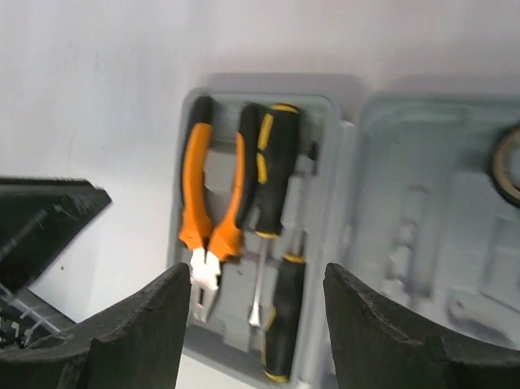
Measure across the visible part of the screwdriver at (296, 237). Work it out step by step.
True size ≈ 15.9 cm
Edges: (273, 381), (312, 143)
Size in pixels = sqrt((312 - 273)^2 + (381 - 143)^2) = 241 px
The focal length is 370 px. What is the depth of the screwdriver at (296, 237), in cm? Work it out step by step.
Distance from the camera = focal length * true size / size in pixels = 370 * 15.9 / 241 = 24.4 cm
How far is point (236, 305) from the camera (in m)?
0.268
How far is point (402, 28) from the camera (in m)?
0.215
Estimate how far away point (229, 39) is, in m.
0.273
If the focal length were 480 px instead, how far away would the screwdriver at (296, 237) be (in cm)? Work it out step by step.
Distance from the camera = focal length * true size / size in pixels = 480 * 15.9 / 241 = 31.7 cm
